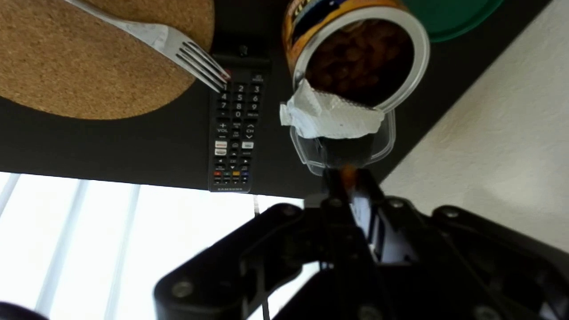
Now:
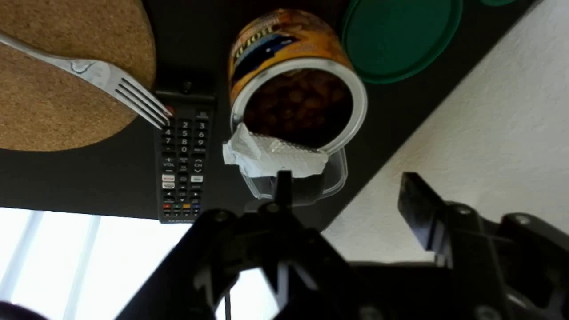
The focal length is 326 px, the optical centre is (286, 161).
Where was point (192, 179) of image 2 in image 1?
[243, 146]
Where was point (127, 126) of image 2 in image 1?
[184, 92]
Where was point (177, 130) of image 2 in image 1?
[232, 94]
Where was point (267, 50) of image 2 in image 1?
[331, 3]
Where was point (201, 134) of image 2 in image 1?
[255, 98]
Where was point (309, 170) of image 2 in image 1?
[365, 129]
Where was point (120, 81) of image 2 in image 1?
[180, 45]
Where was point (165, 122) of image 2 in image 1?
[223, 85]
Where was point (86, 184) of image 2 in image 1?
[142, 153]
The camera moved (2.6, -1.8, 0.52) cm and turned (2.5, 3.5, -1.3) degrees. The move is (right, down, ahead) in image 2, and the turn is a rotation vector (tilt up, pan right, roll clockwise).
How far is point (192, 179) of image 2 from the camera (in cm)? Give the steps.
Match in image 1: (243, 146)
Lens distortion: small
Without the rotation = (243, 146) rotated by (-2.5, -3.5, 1.3) degrees = (223, 159)
Disparity in x = 223 - 192 = 31 px
Pixels from centre = 223 - 286 = -63 px
Depth = (focal length * move right - pixels from centre * move ahead) / disparity = (326 * 2.6 - (-63) * 0.52) / 31 = (847.6 - (-32.76)) / 31 = 880.36 / 31 = 28.4 cm
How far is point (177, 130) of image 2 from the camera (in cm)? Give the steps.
Match in image 1: (232, 94)
Lens distortion: small
Without the rotation = (232, 94) rotated by (-2.5, -3.5, 1.3) degrees = (213, 107)
Disparity in x = 213 - 177 = 36 px
Pixels from centre = 213 - 286 = -73 px
Depth = (focal length * move right - pixels from centre * move ahead) / disparity = (326 * 2.6 - (-73) * 0.52) / 36 = (847.6 - (-37.96)) / 36 = 885.56 / 36 = 24.6 cm
